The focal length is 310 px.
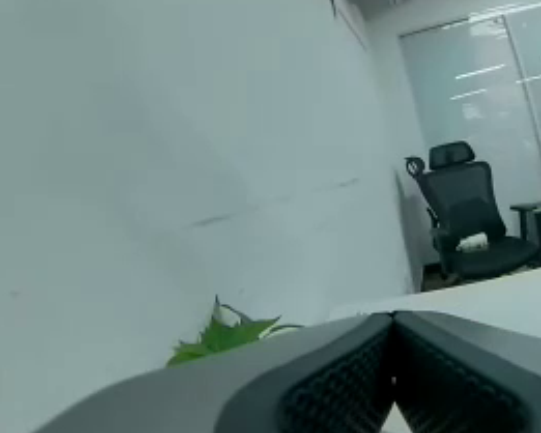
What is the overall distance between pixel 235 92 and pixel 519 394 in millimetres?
712

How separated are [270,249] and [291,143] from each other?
341 mm

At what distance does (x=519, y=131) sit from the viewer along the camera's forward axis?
2194mm

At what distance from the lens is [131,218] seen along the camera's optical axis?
426 millimetres

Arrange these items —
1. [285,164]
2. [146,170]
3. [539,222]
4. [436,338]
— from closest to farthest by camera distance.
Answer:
1. [436,338]
2. [146,170]
3. [285,164]
4. [539,222]

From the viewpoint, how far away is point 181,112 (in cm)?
53.1

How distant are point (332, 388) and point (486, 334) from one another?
4.9 cm

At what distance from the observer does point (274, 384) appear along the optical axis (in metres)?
0.07

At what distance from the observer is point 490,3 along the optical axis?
2051 mm

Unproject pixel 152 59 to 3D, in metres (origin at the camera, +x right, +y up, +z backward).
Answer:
(-0.203, 0.242, -0.480)

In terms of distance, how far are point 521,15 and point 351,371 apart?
11.583ft

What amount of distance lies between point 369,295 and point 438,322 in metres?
1.19

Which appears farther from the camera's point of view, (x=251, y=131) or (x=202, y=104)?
(x=251, y=131)

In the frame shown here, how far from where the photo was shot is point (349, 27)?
201.0cm

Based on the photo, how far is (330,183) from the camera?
1.09m

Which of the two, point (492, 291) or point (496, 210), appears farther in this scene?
point (496, 210)

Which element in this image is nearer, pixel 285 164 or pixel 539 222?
pixel 285 164

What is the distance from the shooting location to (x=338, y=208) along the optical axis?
1.12 metres

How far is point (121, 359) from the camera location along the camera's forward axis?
37.0 centimetres

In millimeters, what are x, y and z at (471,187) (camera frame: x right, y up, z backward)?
(1455, 181, -1957)

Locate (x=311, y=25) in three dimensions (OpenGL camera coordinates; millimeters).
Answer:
(140, 843, -1234)

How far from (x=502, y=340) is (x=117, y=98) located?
1.604 feet

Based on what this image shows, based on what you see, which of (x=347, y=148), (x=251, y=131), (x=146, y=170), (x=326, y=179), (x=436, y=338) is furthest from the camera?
(x=347, y=148)
